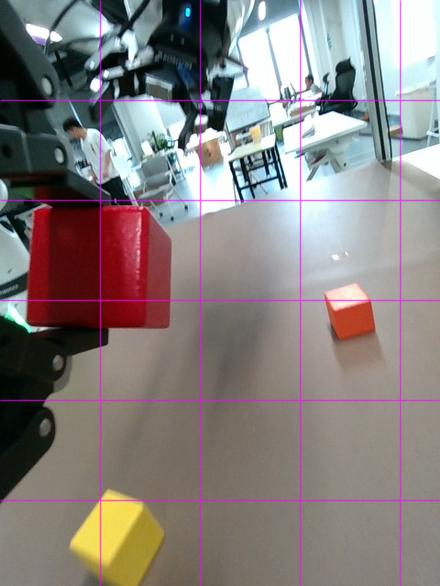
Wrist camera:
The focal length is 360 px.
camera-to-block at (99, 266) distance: 0.150 m.
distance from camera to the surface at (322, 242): 0.767 m.
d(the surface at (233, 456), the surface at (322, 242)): 0.532 m.
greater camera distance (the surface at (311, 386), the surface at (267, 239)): The surface at (267, 239).
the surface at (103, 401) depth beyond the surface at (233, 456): 0.162 m.
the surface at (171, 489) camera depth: 0.359 m.
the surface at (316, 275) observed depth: 0.644 m.
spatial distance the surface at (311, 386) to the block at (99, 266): 0.332 m.
